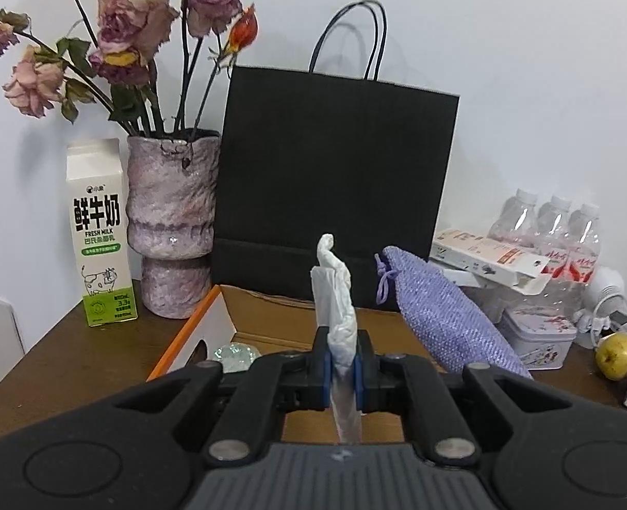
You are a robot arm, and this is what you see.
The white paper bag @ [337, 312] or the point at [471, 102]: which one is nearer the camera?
The white paper bag @ [337, 312]

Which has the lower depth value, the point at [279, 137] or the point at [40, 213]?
The point at [279, 137]

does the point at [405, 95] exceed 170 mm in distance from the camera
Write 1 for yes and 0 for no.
1

